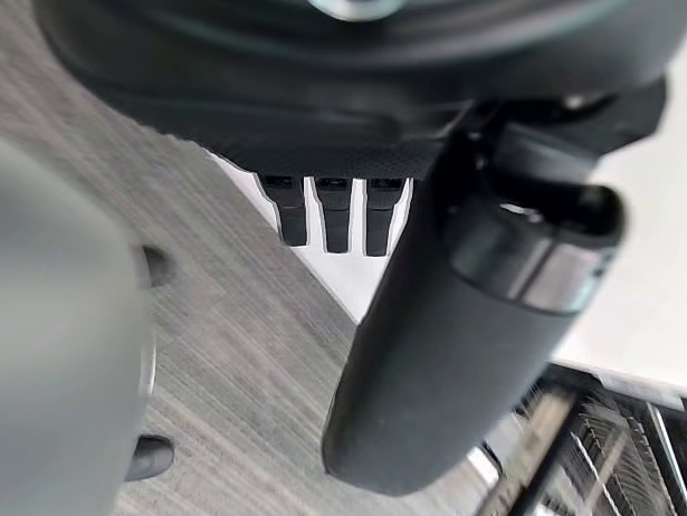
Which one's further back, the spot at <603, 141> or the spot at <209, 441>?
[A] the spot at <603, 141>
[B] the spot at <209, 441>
[B] the spot at <209, 441>
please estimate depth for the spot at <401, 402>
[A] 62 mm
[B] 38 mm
[A] 62 mm
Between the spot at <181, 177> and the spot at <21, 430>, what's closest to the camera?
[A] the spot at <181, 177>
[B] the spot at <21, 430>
[B] the spot at <21, 430>
